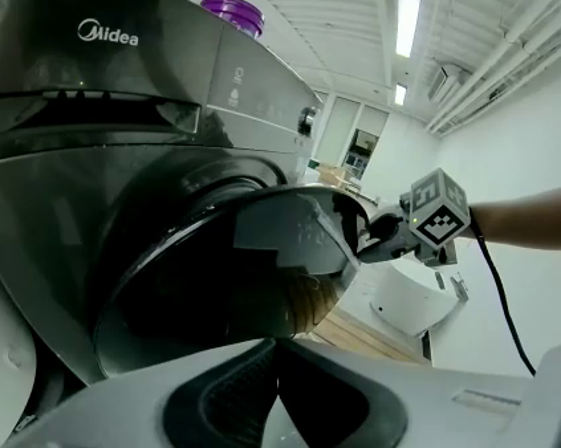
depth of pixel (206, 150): 0.21 m
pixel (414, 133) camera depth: 4.12 m
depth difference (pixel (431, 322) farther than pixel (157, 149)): 1.09 m
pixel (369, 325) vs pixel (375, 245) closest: pixel (375, 245)
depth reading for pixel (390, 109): 4.41 m
